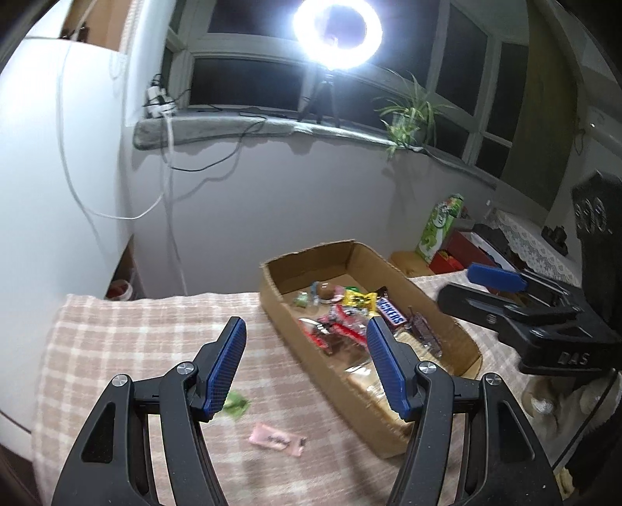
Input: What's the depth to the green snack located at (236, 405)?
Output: 19.7 centimetres, roughly.
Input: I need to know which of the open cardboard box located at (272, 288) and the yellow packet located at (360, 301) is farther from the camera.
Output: The yellow packet.
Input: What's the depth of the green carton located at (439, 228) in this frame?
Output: About 89.0 centimetres.
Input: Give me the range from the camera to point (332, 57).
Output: Looks like 51.0 centimetres.
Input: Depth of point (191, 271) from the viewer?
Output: 73.1 centimetres.
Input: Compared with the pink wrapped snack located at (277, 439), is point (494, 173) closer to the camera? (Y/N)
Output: N.
